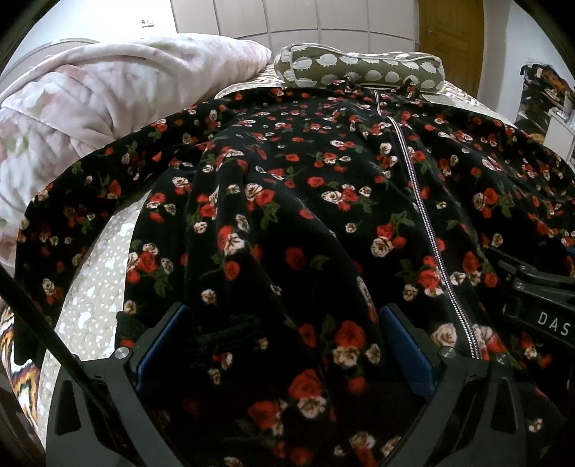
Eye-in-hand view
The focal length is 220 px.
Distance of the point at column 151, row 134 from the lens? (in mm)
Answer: 175
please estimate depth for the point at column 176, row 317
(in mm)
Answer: 83
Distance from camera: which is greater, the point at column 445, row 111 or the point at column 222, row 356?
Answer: point at column 445, row 111
